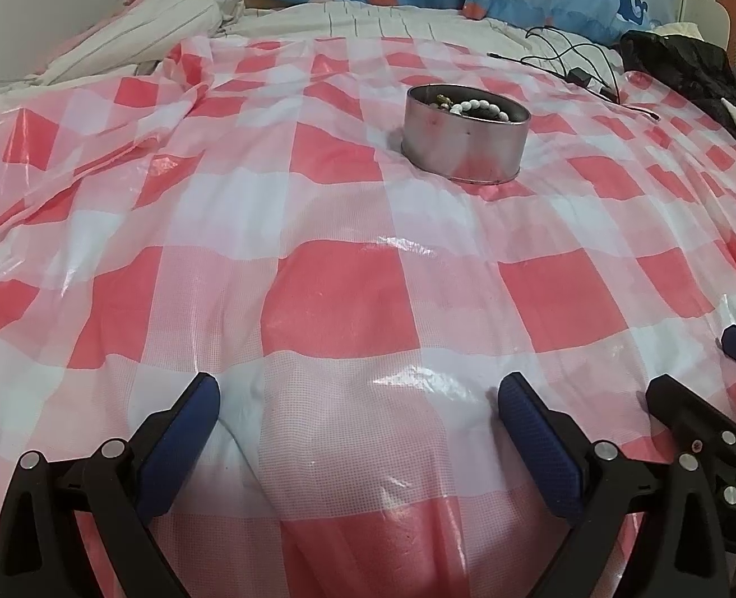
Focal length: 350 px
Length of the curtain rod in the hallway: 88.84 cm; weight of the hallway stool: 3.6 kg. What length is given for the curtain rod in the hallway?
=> The hallway curtain rod is given as 88.84 cm long.
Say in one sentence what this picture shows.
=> A robot gripper faces a checked plastic cover on which a metal tin with beads inside has been placed.
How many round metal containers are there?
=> Just one
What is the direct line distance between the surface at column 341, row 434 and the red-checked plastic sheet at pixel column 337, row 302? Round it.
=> ~5 cm.
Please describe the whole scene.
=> A red and white checked plastic sheet is spread over a wide surface, with a round metal container holding white beads towards the back. Dark cables and a crumpled black item lie at the upper right, and striped and blue fabrics are behind. Black gripper fingers with blue pads reach in from the bottom of the view.
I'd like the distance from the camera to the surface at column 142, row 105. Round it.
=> ~29 cm.
